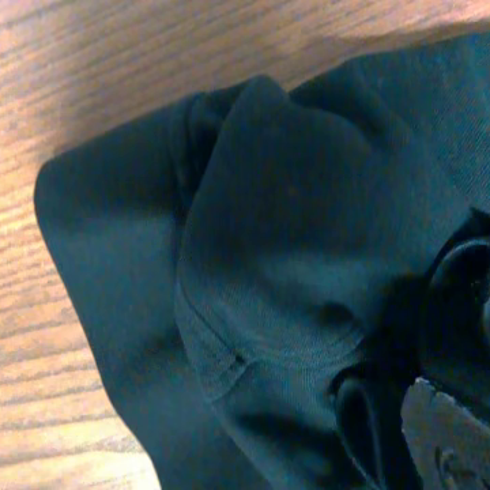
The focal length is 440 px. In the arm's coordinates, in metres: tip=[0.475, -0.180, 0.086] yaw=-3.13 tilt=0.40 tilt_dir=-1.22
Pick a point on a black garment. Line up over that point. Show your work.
Black garment: pixel (253, 219)
Spot straight below the gripper: (217, 326)
Gap right in the image ≈ 0.011 m
Gap up in the image ≈ 0.038 m
Image right, in the arm's axes = (cos(yaw), sin(yaw)) = (cos(-3.13), sin(-3.13)) = (-1.000, -0.012)
Image up, in the arm's axes = (-sin(yaw), cos(yaw)) = (0.012, -1.000)
Move = gap right × image right + gap up × image up = 0.011 × (-1.000, -0.012) + 0.038 × (0.012, -1.000) = (-0.011, -0.038) m
Target = tip + move = (0.475, -0.180) + (-0.011, -0.038) = (0.464, -0.218) m
Length of the move = √((-0.011)² + (-0.038)²) = 0.040 m
Already lined up (within 0.02 m)? 0.040 ≥ 0.02, so no
